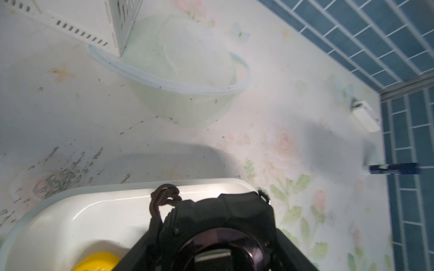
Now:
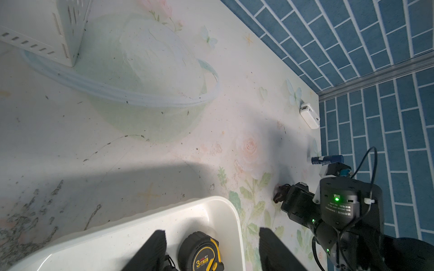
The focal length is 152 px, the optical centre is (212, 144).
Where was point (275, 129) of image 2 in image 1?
[317, 127]
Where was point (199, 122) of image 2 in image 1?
[227, 111]
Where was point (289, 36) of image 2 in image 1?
[336, 26]
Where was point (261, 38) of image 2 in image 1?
[301, 32]
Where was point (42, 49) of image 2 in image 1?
[99, 41]
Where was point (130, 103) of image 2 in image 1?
[162, 89]
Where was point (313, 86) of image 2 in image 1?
[371, 83]
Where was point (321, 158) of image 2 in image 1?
[384, 166]
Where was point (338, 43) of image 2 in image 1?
[404, 26]
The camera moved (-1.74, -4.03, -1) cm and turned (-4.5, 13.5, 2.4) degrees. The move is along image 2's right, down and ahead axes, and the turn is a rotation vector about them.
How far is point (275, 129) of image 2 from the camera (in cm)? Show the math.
Same point in image 1: (317, 127)
Lens distortion: small
Without the rotation = (317, 127) rotated by (4.5, -13.5, -2.4) degrees = (271, 114)
Disparity in y = 114 - 129 = -15 px
Pixels from centre = 114 - 144 = -30 px
Depth = (focal length · move down - pixels from centre · move ahead) / disparity = (152 · (-4.03) - (-30) · (-1)) / (-15) = (-612.56 - 30) / (-15) = -642.56 / (-15) = 42.8 cm
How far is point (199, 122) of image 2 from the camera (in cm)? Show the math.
Same point in image 1: (227, 111)
Lens distortion: small
Without the rotation = (227, 111) rotated by (4.5, -13.5, -2.4) degrees = (189, 98)
Disparity in y = 98 - 122 = -24 px
Pixels from centre = 98 - 144 = -46 px
Depth = (focal length · move down - pixels from centre · move ahead) / disparity = (152 · (-4.03) - (-46) · (-1)) / (-24) = (-612.56 - 46) / (-24) = -658.56 / (-24) = 27.4 cm
